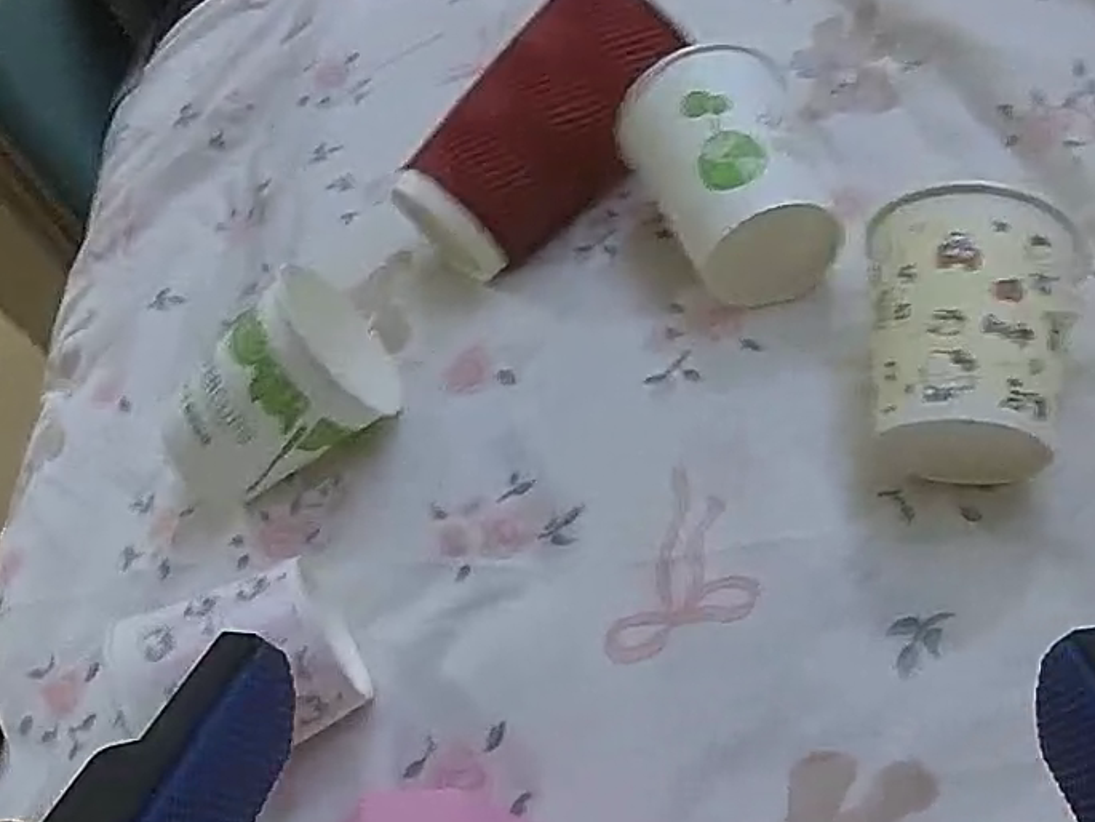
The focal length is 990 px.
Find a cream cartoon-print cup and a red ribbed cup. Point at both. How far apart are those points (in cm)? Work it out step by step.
Cream cartoon-print cup: at (967, 330), depth ≈ 26.0 cm
Red ribbed cup: at (534, 130), depth ≈ 39.3 cm
Offset in the image plane ≈ 16.1 cm
Depth offset = 39.3 - 26.0 = 13.3 cm
Total distance = sqrt(offset in the image plane^2 + depth offset^2) = sqrt(16.1^2 + 13.3^2) = 20.9 cm
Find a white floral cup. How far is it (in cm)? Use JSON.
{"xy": [326, 648], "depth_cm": 28.1}
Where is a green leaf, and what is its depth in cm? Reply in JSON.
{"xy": [724, 178], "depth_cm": 33.3}
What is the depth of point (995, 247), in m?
0.27
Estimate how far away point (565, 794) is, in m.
0.27
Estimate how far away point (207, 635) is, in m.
0.27
